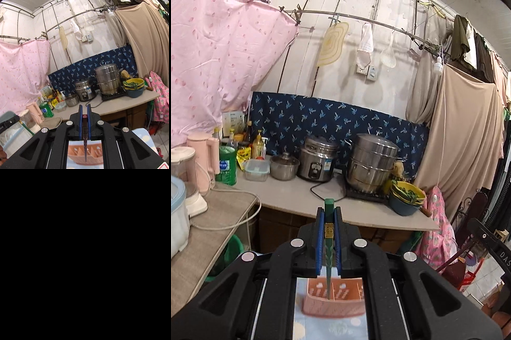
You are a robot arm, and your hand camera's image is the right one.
How far apart are the spot at pixel x=324, y=286 and the spot at pixel x=351, y=208 in real space, point to point? No need to be exact.
537 mm
How far apart are the spot at pixel x=284, y=288 and the spot at pixel x=349, y=127 in real space, point to point? No need to be exact.
1186 mm
How far apart are the spot at pixel x=332, y=46 and the spot at pixel x=381, y=300 in real space, point to point? No need to be exact.
1184 mm
Please report the distance between the lens and the spot at pixel x=284, y=288. No need to be exact.
47 mm
